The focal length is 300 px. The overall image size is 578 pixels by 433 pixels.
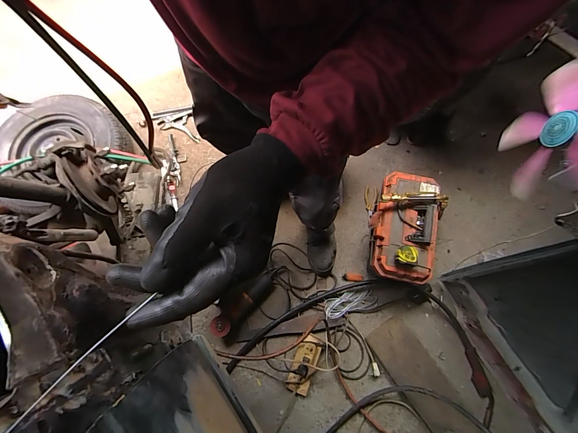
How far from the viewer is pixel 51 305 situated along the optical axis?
1.162 ft

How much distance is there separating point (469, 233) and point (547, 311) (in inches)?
17.14

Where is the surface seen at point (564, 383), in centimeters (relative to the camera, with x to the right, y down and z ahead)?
(86.0, 52.3, 92.8)

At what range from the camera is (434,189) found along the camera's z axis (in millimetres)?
1067

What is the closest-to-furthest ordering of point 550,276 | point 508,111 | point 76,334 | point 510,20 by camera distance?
point 510,20
point 76,334
point 550,276
point 508,111

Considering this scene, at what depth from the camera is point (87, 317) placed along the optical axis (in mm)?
394

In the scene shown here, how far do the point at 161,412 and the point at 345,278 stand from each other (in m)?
0.979

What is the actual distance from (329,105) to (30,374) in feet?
1.222

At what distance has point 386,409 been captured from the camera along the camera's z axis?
1.079 meters

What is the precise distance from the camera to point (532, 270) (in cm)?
85.3

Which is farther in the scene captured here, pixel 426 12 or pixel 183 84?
pixel 183 84

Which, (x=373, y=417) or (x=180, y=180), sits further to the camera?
(x=180, y=180)

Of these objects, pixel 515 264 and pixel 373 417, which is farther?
pixel 373 417

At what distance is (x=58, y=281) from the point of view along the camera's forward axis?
39.4 centimetres

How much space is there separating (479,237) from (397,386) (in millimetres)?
699

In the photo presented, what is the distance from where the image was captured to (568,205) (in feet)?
3.407

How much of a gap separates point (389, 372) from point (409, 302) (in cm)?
27.6

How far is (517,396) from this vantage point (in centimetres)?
107.0

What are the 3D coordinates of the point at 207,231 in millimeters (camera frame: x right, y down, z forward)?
(-58, 11, 211)

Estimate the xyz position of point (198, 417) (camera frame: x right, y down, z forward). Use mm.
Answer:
(-104, 229, 340)

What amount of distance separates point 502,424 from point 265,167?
4.957 feet

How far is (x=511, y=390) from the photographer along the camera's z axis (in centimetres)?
108.3

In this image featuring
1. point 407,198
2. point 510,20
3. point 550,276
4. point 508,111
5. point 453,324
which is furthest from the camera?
point 508,111
